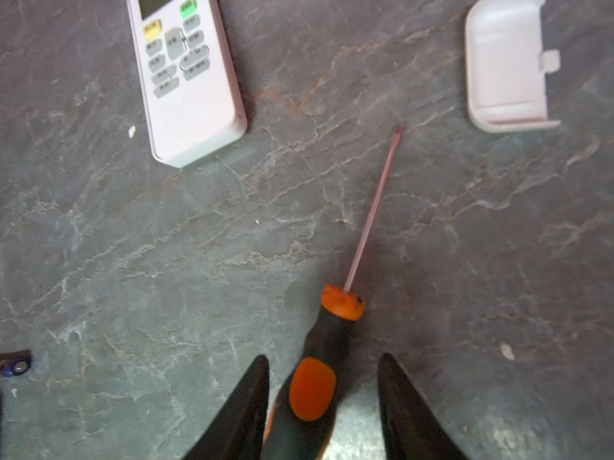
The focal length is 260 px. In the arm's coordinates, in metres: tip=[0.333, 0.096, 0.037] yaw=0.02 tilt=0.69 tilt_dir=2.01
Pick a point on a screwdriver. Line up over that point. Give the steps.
Screwdriver: pixel (312, 388)
Going straight down, the gripper lands at: (322, 365)
Error right in the picture ≈ -0.003 m
Error up in the picture ≈ -0.008 m
Picture right, in the arm's axes = (cos(yaw), sin(yaw)) = (cos(0.02), sin(0.02)) = (1.000, 0.020)
Picture up, in the arm's axes = (-sin(yaw), cos(yaw)) = (-0.020, 1.000)
Move = error right × picture right + error up × picture up = -0.003 × (1.000, 0.020) + (-0.008) × (-0.020, 1.000) = (-0.003, -0.008) m
Target = tip + move = (0.333, 0.096) + (-0.003, -0.008) = (0.330, 0.088) m
Distance to move = √((-0.003)² + (-0.008)²) = 0.009 m
Lined up before the move (within 0.02 m)? 0.009 < 0.02, so yes
